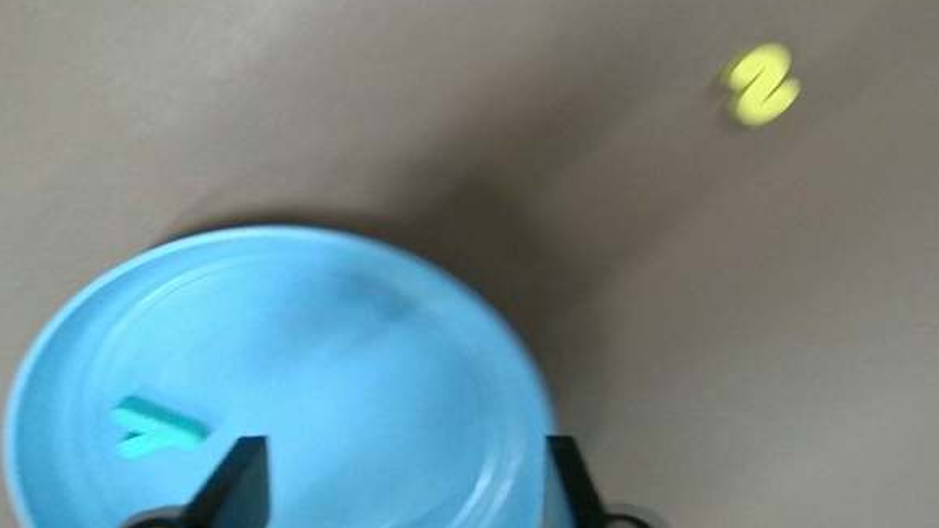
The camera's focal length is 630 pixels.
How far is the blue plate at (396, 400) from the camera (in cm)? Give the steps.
True size ≈ 19.0 cm
Edges: (7, 417), (550, 417)
Size in pixels = 550 − 7 = 543 px
Depth = focal length × true size / size in pixels = 630 × 19.0 / 543 = 22.0 cm
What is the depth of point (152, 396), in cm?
23.8
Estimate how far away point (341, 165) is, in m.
0.220
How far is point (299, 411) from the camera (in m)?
0.243
